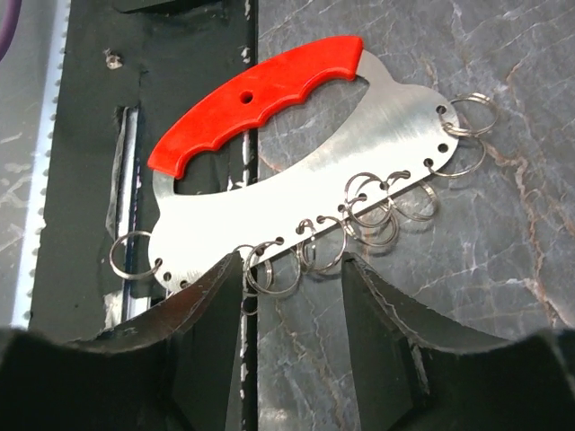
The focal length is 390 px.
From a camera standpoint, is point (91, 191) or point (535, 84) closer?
point (535, 84)

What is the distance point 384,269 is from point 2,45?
0.27 m

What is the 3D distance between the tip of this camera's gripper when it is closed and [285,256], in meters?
0.02

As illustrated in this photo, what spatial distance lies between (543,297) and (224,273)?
0.382 ft

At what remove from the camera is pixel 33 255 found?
0.20m

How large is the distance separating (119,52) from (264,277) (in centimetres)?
15.1

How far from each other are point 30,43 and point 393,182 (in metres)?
0.24

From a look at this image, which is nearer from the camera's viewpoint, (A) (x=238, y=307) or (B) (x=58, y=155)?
(A) (x=238, y=307)

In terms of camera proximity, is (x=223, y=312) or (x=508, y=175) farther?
(x=508, y=175)

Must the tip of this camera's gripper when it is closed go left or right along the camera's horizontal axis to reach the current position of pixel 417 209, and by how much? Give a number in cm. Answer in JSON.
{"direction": "right", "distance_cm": 5.2}

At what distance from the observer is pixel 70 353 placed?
0.128ft

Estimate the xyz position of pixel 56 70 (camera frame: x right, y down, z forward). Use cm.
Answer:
(-13.5, -8.5, 22.9)

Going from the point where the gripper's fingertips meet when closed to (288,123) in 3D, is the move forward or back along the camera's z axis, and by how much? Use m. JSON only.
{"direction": "forward", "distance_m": 0.035}

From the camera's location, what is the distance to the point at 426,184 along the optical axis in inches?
6.33

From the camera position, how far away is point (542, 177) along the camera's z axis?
0.491 feet

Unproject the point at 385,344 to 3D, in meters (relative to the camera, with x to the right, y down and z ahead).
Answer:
(0.018, 0.023, 0.069)

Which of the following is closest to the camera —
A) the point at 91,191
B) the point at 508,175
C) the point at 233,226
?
the point at 508,175

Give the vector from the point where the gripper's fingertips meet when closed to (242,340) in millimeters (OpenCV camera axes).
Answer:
(-21, 37, 17)

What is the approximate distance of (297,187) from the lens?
174mm

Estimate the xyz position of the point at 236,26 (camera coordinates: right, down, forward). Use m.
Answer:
(-0.027, -0.099, 0.204)

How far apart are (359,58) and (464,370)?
0.532 feet

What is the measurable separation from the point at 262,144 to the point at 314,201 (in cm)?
3.9

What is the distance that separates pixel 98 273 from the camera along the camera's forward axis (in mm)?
189

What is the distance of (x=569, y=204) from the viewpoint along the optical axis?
5.71 inches

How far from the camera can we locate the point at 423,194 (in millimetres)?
160

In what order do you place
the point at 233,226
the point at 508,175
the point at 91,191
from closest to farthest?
the point at 508,175, the point at 233,226, the point at 91,191

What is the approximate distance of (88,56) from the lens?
222mm
